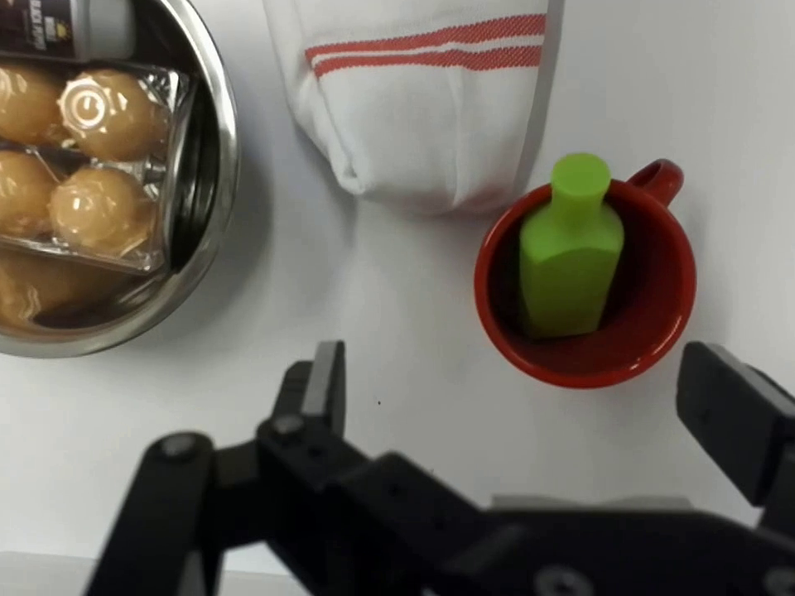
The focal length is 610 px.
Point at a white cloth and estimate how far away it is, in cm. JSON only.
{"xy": [419, 133], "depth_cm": 28.2}
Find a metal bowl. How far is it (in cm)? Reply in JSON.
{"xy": [228, 177], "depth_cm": 28.3}
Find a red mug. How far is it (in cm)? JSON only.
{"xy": [647, 326], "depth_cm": 27.3}
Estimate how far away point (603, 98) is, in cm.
32.1
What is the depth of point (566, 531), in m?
0.092
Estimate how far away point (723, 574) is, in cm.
8.2
